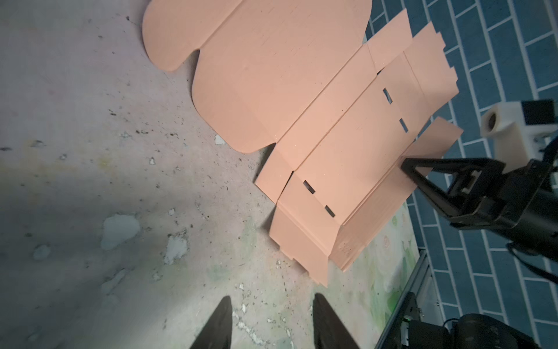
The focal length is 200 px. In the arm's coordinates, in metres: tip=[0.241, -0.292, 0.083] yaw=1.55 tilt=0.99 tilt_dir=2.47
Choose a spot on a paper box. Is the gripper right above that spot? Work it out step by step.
Paper box: at (291, 84)
Going straight down, the gripper lands at: (200, 284)
Offset right in the picture ≈ 0.065 m
Offset up in the picture ≈ 0.181 m
Picture right, in the arm's axes = (cos(yaw), sin(yaw)) = (cos(1.55), sin(1.55)) = (0.021, 1.000)
Picture up, in the arm's axes = (-sin(yaw), cos(yaw)) = (-1.000, 0.021)
Move = offset right × picture right + offset up × picture up = 0.065 × (0.021, 1.000) + 0.181 × (-1.000, 0.021) = (-0.180, 0.069) m
Target = tip + move = (0.241, -0.292) + (-0.180, 0.069) = (0.061, -0.223) m
Distance to move = √((-0.180)² + 0.069²) = 0.193 m
Lined up (within 0.02 m)? 0.193 ≥ 0.02, so no
